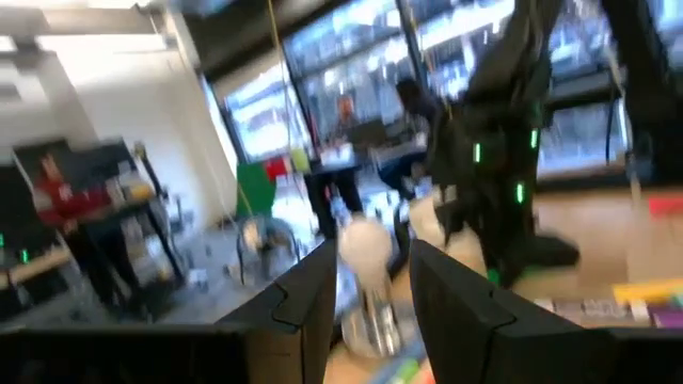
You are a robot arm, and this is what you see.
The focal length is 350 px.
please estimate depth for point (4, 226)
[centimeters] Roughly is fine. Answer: It's 221 cm away.
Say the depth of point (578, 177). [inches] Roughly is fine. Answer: 26 in from the camera.
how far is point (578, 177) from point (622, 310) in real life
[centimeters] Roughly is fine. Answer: 38 cm or so.
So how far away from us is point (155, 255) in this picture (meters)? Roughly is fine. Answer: 3.46 m from the camera.
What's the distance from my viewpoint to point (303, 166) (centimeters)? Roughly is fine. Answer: That's 269 cm.
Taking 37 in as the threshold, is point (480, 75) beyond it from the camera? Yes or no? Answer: no
